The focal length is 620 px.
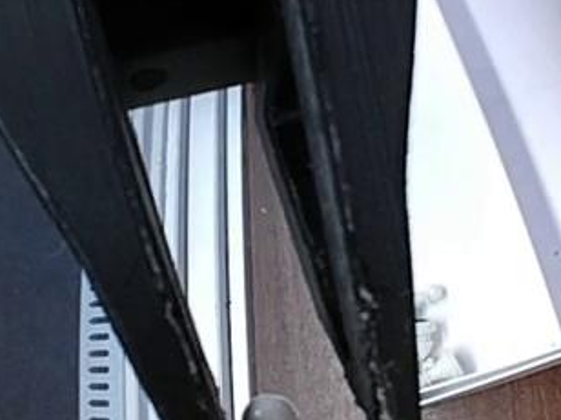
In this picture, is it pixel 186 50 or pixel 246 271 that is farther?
pixel 246 271

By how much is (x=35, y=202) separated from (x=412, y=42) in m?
0.429

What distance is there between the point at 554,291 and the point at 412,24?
0.783 feet

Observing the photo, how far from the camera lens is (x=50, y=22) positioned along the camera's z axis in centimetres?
6.2

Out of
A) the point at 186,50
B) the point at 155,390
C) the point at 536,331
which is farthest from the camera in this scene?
the point at 536,331

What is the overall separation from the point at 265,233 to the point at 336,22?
290 mm

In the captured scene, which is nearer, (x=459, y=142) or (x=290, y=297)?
(x=459, y=142)

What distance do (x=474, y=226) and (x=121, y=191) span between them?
258 mm

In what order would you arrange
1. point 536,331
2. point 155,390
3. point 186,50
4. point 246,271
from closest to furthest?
point 155,390
point 186,50
point 536,331
point 246,271

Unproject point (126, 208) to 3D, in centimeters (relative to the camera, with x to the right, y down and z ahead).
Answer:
(-1.7, 0.0, 6.5)

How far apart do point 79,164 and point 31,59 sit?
13mm

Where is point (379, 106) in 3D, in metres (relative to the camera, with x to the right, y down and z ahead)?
(0.011, -0.012, 0.069)

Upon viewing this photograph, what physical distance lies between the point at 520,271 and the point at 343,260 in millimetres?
237

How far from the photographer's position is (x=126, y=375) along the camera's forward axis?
36.8 centimetres

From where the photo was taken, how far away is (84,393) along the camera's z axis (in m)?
0.379

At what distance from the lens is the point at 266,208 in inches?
14.12

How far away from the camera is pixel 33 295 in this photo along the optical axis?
423 millimetres

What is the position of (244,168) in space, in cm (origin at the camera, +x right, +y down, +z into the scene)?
(-2.1, -2.5, 37.3)

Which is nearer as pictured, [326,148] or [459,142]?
[326,148]

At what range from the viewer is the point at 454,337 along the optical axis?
0.286 meters

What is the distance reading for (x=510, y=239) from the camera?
0.287 meters

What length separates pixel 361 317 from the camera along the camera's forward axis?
0.071 metres

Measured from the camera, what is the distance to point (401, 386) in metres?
0.072
